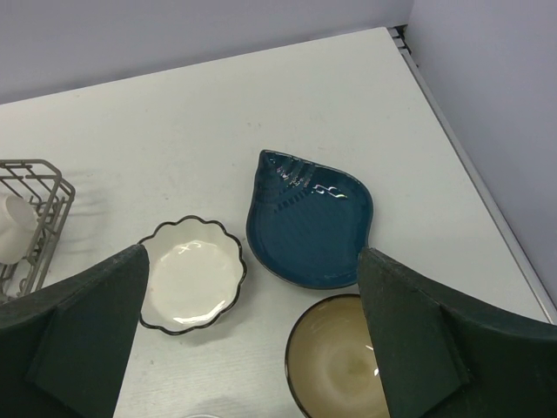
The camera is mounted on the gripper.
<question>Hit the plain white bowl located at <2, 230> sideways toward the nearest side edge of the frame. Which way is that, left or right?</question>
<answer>left</answer>
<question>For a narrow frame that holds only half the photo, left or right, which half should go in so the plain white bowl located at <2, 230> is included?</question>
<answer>left</answer>
